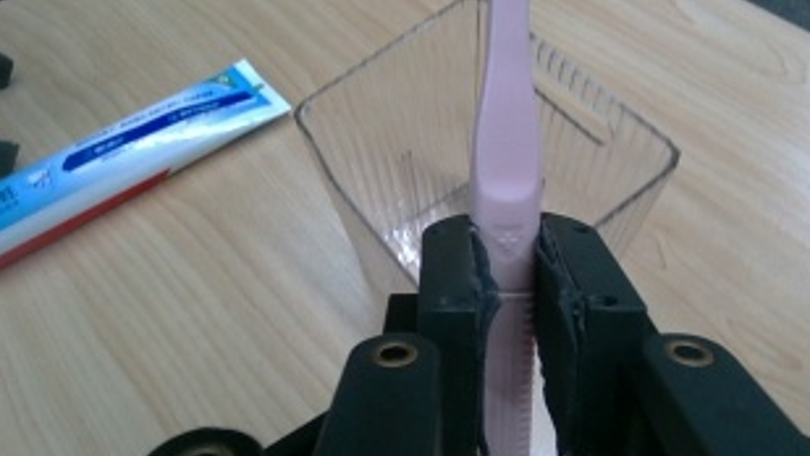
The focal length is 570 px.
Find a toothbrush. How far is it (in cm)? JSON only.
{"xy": [507, 129], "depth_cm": 9.1}
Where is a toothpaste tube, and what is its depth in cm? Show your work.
Pixel: (9, 218)
Endpoints: (70, 147), (102, 211)
Span in pixels = √((102 - 70)² + (211 - 147)²) = 72 px
Real span ≈ 3.7 cm
Distance = focal length · real span / span in pixels = 570 · 3.7 / 72 = 29.3 cm
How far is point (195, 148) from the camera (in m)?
0.33
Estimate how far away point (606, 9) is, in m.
0.40
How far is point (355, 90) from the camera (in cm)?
22.1
